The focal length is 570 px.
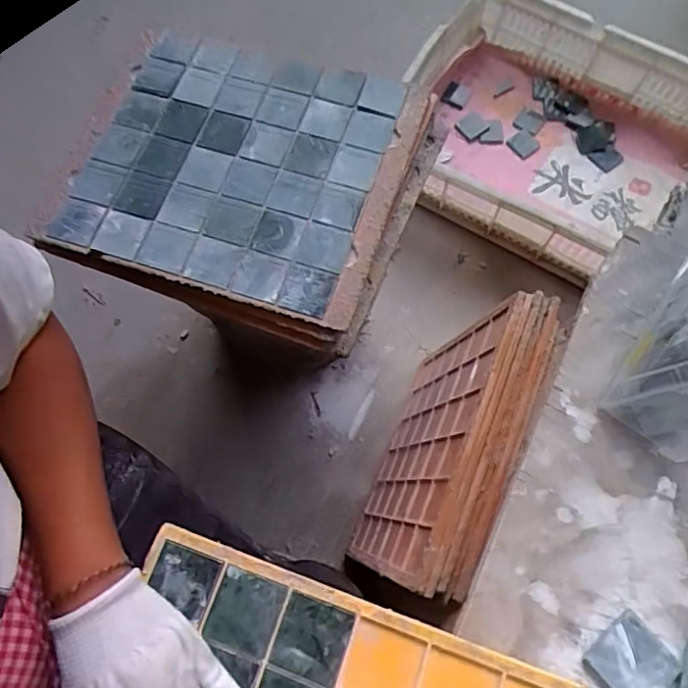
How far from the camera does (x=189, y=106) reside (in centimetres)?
57.4

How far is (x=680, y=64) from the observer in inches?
33.76

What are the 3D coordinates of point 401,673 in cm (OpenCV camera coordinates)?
(4.0, 22.7, 39.0)

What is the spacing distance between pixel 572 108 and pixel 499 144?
0.14 meters

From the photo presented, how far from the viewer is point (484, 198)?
86.1 centimetres

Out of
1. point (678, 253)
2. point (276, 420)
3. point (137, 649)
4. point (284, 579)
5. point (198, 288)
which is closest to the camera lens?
point (137, 649)

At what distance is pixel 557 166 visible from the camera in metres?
0.95

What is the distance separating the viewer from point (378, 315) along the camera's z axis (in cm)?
96.9

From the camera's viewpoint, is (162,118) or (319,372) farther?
(319,372)

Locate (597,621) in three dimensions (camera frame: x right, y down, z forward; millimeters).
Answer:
(181, 198, 403)

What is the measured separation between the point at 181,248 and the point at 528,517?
1.307ft

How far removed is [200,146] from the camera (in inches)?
22.75

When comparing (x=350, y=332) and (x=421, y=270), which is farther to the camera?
(x=421, y=270)

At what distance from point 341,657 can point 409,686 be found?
50mm

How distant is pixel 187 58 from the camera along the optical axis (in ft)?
1.84

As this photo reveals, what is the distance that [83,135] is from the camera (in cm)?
55.7

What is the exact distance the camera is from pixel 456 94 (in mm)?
938

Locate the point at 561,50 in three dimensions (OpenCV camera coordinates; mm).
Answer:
(339, -458, 883)

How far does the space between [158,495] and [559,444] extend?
1.067ft

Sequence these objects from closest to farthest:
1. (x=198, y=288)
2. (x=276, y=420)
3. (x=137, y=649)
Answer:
(x=137, y=649), (x=198, y=288), (x=276, y=420)

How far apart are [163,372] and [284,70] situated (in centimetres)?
53.1

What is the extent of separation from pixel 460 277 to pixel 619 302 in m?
0.49

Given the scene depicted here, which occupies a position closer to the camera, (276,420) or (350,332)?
(350,332)
